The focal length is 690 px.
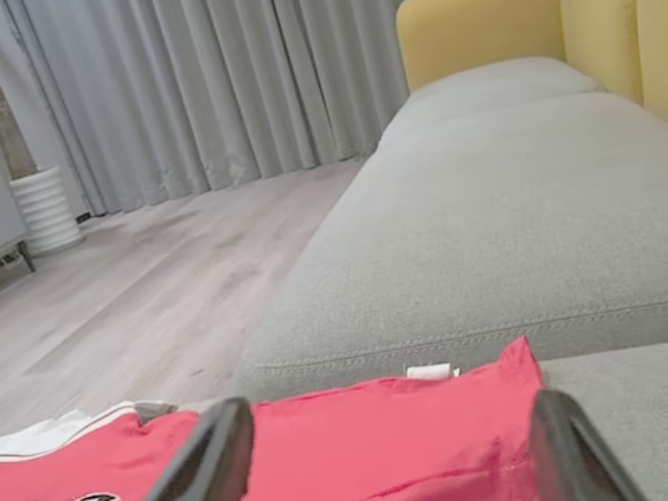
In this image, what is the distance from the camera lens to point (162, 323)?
1895mm

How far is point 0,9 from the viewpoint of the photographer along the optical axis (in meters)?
3.842

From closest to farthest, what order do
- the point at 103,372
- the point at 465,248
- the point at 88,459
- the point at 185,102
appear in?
1. the point at 88,459
2. the point at 465,248
3. the point at 103,372
4. the point at 185,102

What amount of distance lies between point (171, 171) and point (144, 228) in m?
0.666

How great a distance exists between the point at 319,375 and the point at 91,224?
3.537 metres

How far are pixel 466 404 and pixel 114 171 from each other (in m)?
3.909

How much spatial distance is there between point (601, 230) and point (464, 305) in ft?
0.492

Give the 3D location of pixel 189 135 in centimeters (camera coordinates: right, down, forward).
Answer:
(-76.3, -59.8, 388.2)

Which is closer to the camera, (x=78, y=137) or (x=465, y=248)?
(x=465, y=248)

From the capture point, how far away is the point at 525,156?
0.942 metres

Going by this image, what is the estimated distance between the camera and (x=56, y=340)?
78.76 inches

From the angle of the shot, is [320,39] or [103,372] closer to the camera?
[103,372]

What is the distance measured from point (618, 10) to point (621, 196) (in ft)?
3.280

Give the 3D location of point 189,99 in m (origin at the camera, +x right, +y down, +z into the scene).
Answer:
(-0.747, -0.774, 3.831)

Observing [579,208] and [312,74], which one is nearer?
[579,208]

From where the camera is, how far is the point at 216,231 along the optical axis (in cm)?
288.0

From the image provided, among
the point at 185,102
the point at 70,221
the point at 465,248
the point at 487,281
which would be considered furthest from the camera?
the point at 185,102

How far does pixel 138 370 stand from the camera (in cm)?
160.7

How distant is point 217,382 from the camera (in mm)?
1415

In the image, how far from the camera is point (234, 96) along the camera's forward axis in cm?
378.5

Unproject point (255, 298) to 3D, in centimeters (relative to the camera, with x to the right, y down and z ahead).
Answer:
(-21.3, 13.4, 189.8)

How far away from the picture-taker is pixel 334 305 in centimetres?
63.0

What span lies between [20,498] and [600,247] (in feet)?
1.546
